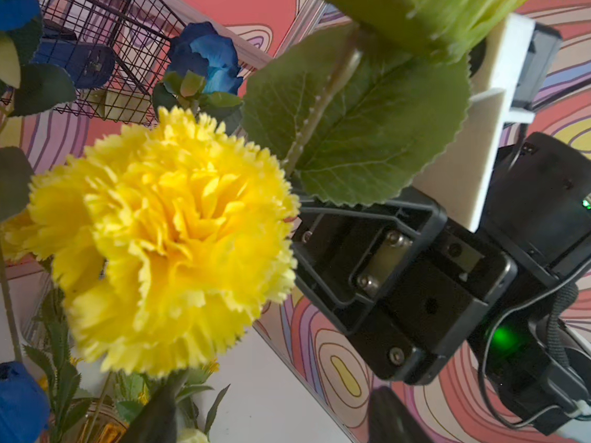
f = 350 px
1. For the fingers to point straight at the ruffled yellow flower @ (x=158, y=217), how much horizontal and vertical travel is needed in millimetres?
23 to the left; 53 up
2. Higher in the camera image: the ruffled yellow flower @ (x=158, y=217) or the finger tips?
the ruffled yellow flower @ (x=158, y=217)
